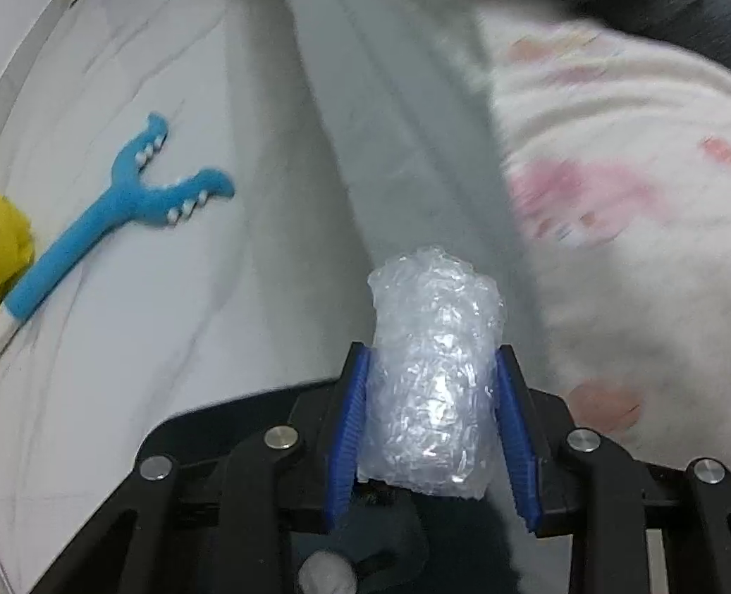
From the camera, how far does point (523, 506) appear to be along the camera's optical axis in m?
0.070

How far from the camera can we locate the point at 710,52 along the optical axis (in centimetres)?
17.5

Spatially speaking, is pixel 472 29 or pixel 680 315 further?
pixel 472 29

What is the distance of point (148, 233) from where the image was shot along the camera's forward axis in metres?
0.654

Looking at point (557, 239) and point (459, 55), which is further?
point (459, 55)

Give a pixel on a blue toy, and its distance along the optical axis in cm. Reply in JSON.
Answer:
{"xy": [103, 218], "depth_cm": 62.4}

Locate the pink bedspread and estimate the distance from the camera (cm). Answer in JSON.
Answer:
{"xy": [679, 273], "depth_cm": 12.9}

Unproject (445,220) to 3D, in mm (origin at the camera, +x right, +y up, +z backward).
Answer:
(44, 42, -234)

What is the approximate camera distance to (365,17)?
0.303m

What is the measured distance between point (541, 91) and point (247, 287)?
20.43 inches

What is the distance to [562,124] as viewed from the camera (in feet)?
0.538

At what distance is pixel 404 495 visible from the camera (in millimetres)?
486

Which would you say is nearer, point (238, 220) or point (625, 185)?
point (625, 185)

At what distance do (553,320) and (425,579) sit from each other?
0.423m

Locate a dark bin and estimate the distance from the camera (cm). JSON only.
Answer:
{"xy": [433, 590], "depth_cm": 41.7}

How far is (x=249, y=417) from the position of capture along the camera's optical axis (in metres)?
0.275

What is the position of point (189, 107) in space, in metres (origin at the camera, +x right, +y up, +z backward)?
(-0.379, 0.377, -0.790)

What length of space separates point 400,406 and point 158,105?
3.100 ft

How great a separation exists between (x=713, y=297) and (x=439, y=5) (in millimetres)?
230

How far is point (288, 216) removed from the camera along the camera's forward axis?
2.197 ft
